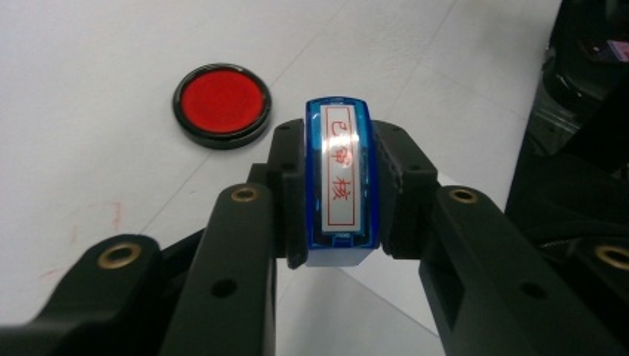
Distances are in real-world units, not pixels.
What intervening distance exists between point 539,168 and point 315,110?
25.6 centimetres

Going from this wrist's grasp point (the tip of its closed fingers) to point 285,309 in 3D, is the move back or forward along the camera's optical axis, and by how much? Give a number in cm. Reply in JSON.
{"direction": "forward", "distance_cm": 7.6}

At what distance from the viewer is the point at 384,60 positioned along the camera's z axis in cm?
28.8

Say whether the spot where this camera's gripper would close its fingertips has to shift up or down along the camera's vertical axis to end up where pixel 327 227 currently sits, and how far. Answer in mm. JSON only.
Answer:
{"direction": "down", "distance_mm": 19}

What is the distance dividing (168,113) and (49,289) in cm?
12.8

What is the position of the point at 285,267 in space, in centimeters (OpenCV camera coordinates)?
(-1.7, 5.4, 19.4)

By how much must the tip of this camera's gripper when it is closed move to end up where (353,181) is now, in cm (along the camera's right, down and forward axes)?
(0.7, 0.6, -1.2)

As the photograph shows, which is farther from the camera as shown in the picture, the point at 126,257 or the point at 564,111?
the point at 564,111

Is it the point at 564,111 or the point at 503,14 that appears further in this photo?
the point at 564,111

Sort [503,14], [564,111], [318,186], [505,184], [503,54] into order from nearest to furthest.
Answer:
1. [318,186]
2. [505,184]
3. [503,54]
4. [503,14]
5. [564,111]

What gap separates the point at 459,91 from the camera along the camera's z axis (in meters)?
0.28

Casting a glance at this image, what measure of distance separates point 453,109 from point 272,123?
0.505 feet

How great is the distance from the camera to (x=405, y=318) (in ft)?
0.63

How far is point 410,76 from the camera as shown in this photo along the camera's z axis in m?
0.28

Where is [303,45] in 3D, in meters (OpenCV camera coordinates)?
(-0.010, -0.117, 0.282)

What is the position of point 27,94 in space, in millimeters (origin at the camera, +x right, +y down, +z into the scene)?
(-200, -59, 223)

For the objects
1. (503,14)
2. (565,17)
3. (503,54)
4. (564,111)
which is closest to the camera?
(503,54)

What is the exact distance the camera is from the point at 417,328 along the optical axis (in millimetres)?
189

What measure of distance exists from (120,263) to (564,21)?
1015 millimetres

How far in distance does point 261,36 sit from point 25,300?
24.3 cm

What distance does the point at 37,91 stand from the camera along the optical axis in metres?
0.23

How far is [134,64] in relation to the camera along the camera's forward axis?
0.25m

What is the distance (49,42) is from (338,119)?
0.887 ft

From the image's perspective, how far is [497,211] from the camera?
73mm

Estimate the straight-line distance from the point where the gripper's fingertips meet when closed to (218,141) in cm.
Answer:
12.8

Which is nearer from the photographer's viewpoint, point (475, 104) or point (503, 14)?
point (475, 104)

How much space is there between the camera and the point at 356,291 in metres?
0.19
